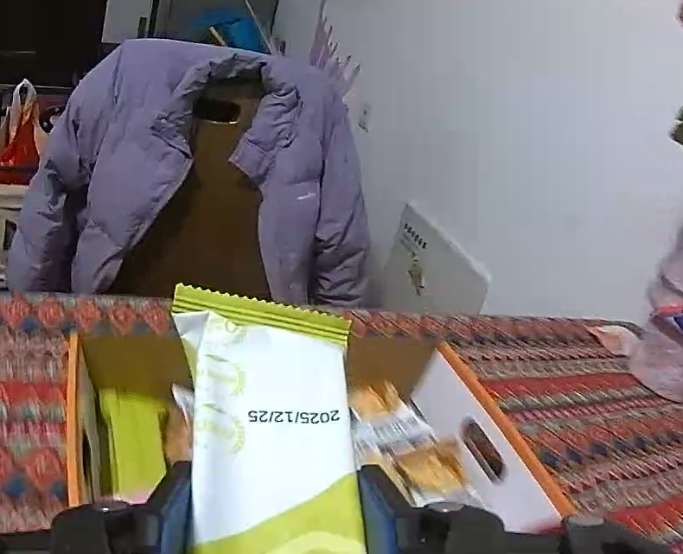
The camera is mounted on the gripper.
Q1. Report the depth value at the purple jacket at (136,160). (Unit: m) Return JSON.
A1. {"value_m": 1.136}

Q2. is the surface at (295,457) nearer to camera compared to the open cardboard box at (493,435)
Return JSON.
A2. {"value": true}

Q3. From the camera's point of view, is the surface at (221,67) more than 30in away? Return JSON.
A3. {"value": true}

